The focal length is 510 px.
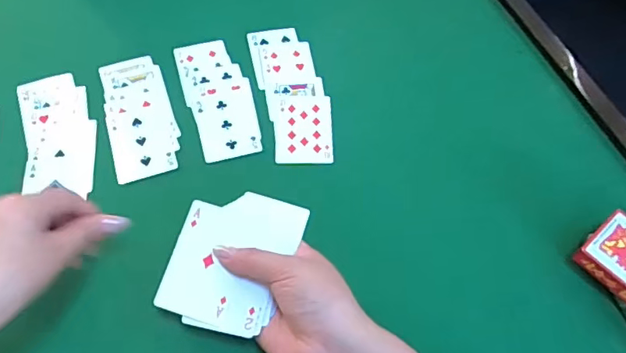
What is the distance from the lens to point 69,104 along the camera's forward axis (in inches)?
21.03

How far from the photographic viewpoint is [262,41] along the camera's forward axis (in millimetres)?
588

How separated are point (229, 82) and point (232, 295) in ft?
0.847

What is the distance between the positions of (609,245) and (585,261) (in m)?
0.023

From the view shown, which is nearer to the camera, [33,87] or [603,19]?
[33,87]

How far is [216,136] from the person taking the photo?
514mm

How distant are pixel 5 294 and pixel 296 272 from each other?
185mm

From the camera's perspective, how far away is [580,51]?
1.355 metres

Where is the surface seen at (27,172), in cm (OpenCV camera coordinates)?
(-27.4, -0.4, 48.7)

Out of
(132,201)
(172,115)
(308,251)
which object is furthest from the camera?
(172,115)

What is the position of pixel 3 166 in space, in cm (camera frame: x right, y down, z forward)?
(-30.0, -0.9, 49.1)

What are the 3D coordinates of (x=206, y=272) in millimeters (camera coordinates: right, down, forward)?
(-83, 75, 395)

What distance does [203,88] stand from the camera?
549 mm

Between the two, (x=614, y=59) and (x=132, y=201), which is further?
(x=614, y=59)

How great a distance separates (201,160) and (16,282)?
0.686 feet

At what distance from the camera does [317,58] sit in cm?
58.2

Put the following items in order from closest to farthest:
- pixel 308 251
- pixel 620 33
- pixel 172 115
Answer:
pixel 308 251, pixel 172 115, pixel 620 33

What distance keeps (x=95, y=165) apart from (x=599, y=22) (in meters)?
1.269

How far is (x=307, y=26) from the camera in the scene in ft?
1.967

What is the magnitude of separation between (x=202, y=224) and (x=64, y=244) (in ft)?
0.328

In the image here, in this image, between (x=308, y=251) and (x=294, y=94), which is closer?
(x=308, y=251)

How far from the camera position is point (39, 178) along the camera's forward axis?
1.594 feet

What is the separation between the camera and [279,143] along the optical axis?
1.678 ft
